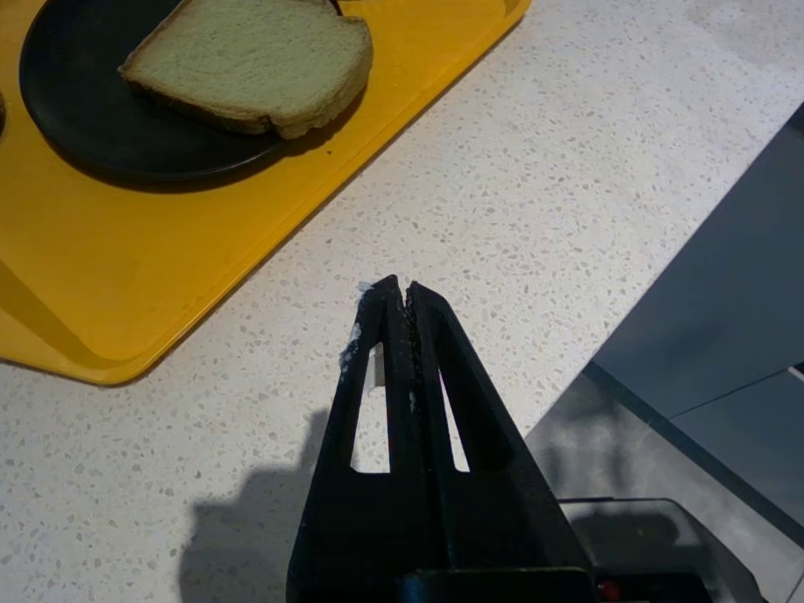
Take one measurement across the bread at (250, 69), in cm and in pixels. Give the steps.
Actual size ≈ 15.1 cm
Edge pixels: (119, 69), (368, 69)
Size in pixels = 368 − 119 = 249 px
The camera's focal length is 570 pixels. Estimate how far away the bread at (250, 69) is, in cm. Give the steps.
Distance = focal length × actual size / size in pixels = 570 × 15.1 / 249 = 34.6 cm
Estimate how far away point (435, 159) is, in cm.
35.1
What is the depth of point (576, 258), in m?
0.323
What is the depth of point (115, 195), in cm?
33.9
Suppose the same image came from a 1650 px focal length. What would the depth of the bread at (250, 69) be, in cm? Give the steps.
Distance = focal length × actual size / size in pixels = 1650 × 15.1 / 249 = 100.1 cm
